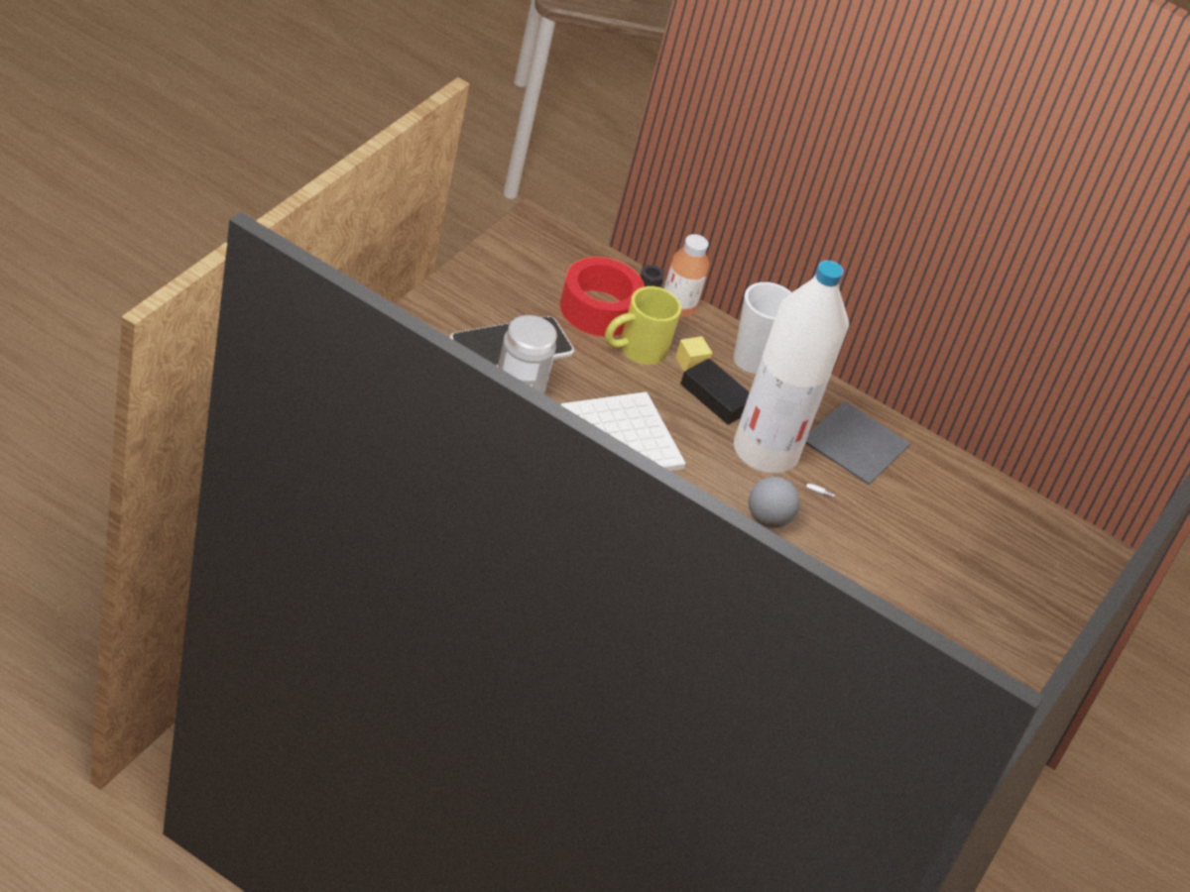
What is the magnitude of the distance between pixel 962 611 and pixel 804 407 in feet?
1.045

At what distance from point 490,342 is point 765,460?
0.393 meters

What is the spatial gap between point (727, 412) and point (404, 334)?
63.3 centimetres

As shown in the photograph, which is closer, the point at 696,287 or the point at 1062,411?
the point at 696,287

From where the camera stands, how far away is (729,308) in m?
3.584

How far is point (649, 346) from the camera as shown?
297.7 centimetres

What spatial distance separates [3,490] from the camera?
12.177ft

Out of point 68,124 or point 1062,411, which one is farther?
point 68,124

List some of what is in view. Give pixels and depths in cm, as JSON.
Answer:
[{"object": "tile", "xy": [856, 442], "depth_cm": 296.7}, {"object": "ball", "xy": [773, 501], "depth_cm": 278.6}]

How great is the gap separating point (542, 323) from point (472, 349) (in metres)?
0.142

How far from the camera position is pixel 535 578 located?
253.2cm

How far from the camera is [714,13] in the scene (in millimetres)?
3295

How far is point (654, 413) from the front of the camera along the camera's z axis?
2.915 m

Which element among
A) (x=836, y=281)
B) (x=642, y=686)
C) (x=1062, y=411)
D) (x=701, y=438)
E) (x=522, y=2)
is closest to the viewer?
(x=642, y=686)

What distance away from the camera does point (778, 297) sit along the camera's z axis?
3.004 m

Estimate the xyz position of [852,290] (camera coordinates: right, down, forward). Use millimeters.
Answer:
(391, -236, 3429)

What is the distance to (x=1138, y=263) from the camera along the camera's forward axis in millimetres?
3127

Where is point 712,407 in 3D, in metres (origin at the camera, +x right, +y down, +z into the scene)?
(0.154, -0.050, 2.955)
